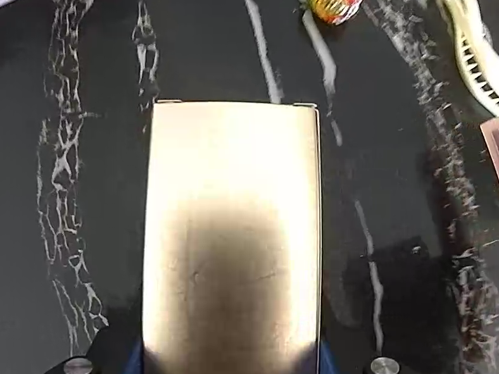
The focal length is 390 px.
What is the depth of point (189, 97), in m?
0.167
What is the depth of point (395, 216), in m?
0.166
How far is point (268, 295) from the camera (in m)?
0.092
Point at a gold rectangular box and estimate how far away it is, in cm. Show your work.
Location: (230, 316)
Endpoints: (143, 286), (319, 290)
Size in the image = √((319 - 143)² + (290 - 286)²) = 176 px
Real size ≈ 4.4 cm
Depth = focal length · real size / size in the image = 390 · 4.4 / 176 = 9.8 cm
